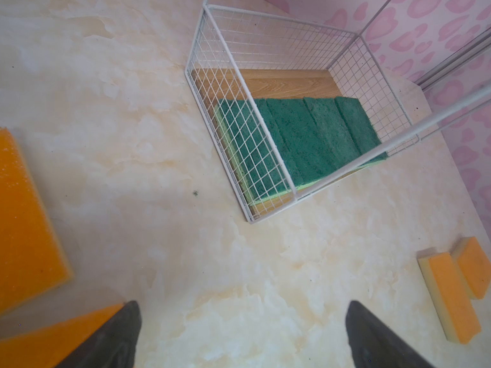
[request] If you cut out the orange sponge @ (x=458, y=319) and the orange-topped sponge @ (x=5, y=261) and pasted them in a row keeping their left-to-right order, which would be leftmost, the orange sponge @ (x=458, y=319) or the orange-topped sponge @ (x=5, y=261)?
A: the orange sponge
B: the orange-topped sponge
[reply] B
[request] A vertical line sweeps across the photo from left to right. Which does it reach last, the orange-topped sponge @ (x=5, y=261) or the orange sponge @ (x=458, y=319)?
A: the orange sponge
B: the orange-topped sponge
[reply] A
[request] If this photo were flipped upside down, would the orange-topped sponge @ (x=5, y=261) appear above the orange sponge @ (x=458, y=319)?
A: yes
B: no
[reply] B
